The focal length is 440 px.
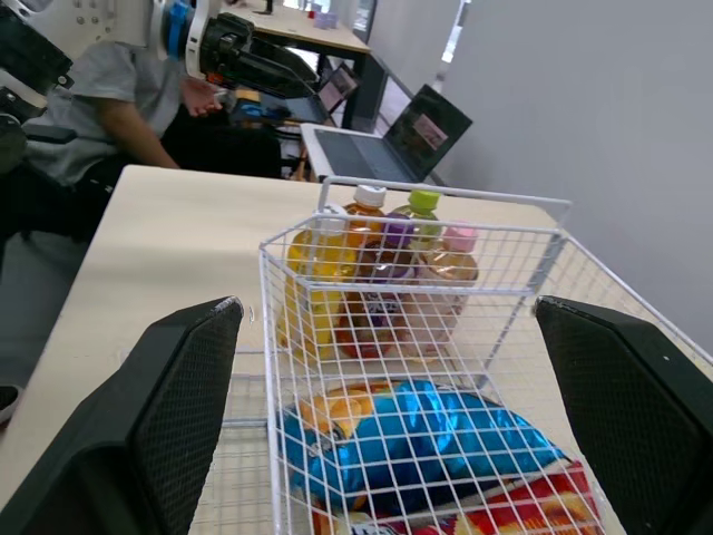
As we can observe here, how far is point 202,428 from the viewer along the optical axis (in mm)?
76

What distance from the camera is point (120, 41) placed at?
1.197 ft

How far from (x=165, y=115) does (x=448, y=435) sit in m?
1.099

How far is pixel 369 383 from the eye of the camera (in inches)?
12.63

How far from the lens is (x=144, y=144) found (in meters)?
1.016

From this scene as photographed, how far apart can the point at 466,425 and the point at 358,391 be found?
0.258 ft

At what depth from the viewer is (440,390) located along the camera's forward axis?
1.008 feet

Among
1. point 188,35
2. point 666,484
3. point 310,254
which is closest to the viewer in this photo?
point 666,484

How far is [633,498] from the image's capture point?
6.9 centimetres

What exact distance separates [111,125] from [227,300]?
1076mm

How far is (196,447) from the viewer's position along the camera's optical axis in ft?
0.242

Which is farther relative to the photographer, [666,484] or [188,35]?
[188,35]

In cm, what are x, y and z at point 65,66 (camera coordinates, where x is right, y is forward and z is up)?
(-23.0, 34.6, 16.3)

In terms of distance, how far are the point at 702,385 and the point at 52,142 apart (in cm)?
107.7

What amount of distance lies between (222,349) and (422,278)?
1.050 ft

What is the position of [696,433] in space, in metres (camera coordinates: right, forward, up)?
(0.046, 0.057, -0.022)

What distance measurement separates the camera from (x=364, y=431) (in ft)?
0.875

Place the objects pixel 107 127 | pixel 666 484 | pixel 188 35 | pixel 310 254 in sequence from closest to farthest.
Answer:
pixel 666 484, pixel 310 254, pixel 188 35, pixel 107 127

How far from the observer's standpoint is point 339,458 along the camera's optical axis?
0.838ft

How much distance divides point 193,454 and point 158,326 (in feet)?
0.073

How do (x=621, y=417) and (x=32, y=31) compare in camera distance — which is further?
(x=32, y=31)

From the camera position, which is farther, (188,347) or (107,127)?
(107,127)

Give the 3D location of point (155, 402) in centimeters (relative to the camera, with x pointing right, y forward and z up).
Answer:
(-2.7, 6.0, -1.8)
